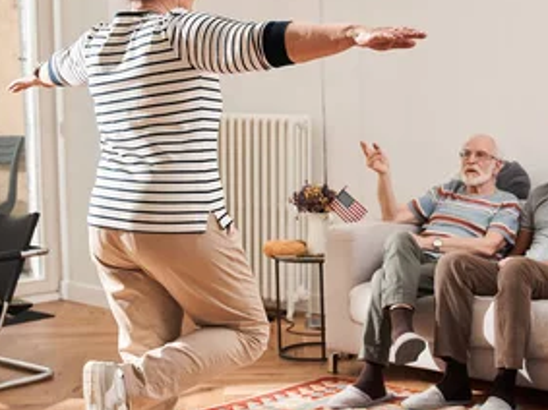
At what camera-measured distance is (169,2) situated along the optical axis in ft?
9.93

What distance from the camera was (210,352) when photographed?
3015 millimetres

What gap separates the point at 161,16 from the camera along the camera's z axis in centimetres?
292

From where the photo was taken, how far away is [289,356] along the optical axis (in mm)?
5283

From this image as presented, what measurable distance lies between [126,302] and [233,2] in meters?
3.44

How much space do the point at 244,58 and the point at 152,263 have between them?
57 centimetres

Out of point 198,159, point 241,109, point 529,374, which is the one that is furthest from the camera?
point 241,109

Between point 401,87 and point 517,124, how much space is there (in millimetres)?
639

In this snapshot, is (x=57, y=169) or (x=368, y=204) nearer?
(x=368, y=204)

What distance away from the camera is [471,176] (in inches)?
190

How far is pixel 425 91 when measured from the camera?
5.53 metres

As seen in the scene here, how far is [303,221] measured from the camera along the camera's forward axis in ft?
17.9

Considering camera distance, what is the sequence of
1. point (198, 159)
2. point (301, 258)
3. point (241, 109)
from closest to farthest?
point (198, 159), point (301, 258), point (241, 109)

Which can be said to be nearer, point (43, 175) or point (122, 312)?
point (122, 312)

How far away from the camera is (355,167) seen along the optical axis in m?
5.86

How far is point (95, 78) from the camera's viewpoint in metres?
3.03

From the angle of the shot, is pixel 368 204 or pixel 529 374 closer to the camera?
pixel 529 374

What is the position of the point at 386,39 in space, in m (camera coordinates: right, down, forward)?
(0.22, -0.33, 2.51)

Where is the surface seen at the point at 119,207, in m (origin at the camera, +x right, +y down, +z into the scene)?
(-0.36, 0.01, 2.98)

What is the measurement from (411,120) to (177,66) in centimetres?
285

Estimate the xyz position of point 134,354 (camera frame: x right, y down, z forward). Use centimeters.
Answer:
(-34, 37, 312)

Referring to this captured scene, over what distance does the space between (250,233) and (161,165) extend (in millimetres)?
3277

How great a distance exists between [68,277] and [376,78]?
7.18ft
